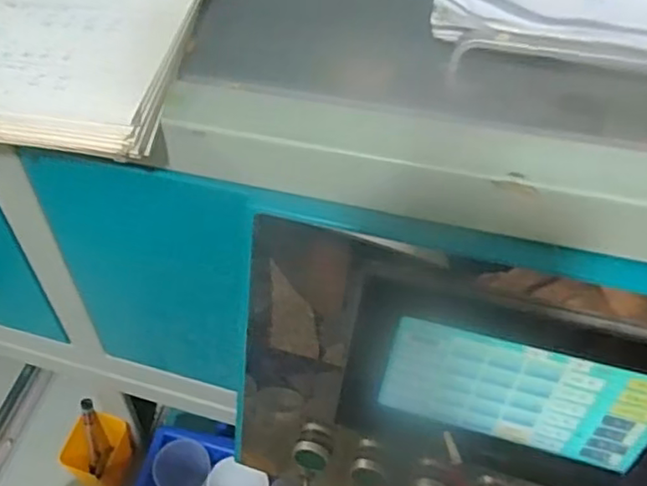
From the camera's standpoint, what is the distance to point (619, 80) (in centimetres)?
39.3

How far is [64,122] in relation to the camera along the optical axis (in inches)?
12.69

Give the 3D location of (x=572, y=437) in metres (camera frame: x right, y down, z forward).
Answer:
(0.148, 0.121, 0.413)

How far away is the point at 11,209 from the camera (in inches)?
17.95

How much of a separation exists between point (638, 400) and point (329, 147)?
224 millimetres

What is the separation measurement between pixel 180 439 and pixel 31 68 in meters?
0.435

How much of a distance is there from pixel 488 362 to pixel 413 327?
47mm

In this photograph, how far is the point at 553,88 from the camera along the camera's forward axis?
38.7cm

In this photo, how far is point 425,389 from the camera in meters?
0.411

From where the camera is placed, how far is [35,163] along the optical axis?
39.7cm

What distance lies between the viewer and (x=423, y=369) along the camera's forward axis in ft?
1.320

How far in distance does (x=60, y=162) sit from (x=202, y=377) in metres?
0.253

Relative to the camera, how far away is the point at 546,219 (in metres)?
0.347

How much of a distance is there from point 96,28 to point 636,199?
0.316 metres

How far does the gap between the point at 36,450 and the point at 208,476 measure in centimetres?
32.0

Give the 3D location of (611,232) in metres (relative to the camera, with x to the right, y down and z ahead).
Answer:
(0.142, -0.004, 0.352)

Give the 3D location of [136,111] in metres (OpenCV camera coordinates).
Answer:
(-0.101, -0.070, 0.325)

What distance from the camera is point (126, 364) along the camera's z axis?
0.622m

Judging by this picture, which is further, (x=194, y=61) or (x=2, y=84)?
(x=194, y=61)

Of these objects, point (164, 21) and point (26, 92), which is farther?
point (164, 21)
